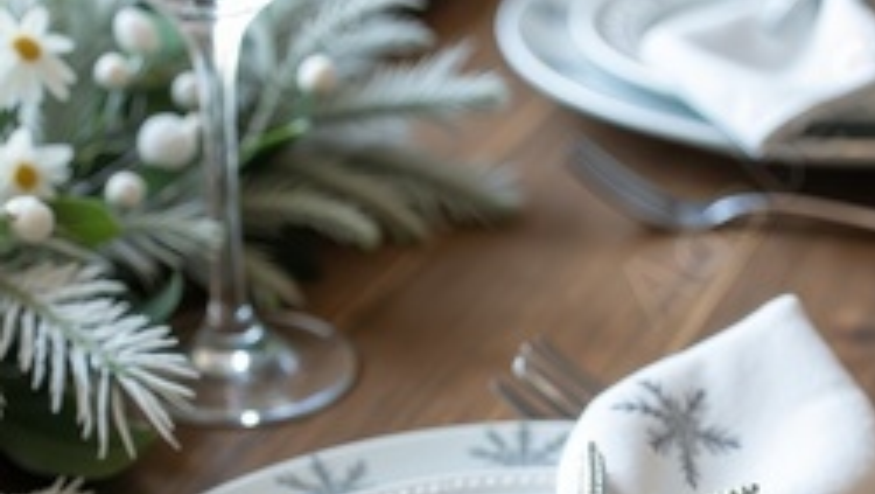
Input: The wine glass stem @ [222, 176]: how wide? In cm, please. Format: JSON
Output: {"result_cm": 1.0}
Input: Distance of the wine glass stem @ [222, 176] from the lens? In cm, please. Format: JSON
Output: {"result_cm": 93.5}
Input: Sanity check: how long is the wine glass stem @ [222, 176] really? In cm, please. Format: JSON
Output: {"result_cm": 9.2}
